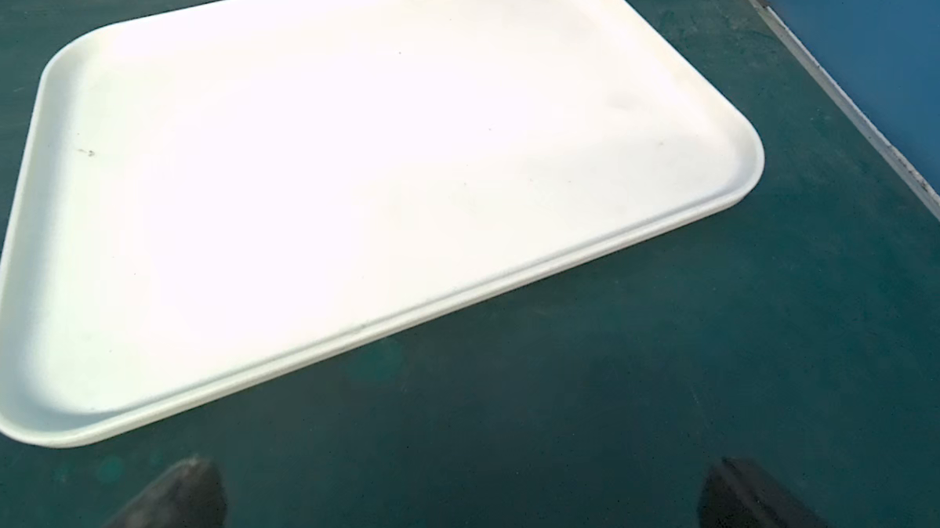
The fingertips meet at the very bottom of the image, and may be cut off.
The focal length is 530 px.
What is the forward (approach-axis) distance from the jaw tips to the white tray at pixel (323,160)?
Estimated 0.177 m.
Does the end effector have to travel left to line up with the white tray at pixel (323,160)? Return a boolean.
True
